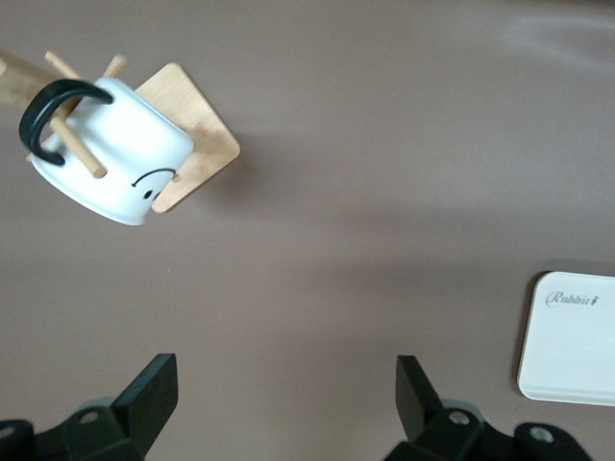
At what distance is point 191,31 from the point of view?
539mm

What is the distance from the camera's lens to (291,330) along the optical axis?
599 mm

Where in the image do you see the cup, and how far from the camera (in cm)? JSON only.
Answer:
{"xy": [110, 158], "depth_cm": 27.0}

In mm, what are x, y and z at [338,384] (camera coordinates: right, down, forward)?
(46, 248, 614)

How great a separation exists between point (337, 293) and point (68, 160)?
0.421 metres

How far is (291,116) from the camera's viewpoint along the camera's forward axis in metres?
0.560

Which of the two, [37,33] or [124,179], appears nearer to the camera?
[124,179]

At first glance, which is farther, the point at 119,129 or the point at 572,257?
the point at 572,257

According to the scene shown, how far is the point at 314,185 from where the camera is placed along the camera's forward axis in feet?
1.881

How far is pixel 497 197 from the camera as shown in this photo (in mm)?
587

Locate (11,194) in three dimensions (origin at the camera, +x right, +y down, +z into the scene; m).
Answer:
(-0.451, -0.060, 0.556)

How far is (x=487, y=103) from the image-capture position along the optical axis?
22.40 inches

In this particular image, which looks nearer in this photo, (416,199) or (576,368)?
(416,199)

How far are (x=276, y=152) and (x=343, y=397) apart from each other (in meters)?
0.413

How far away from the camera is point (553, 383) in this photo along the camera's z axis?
2.046 feet

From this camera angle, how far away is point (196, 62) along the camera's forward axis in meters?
0.545

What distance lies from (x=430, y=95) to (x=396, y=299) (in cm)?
32.1

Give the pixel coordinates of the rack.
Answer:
(197, 144)

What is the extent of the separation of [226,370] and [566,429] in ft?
1.949
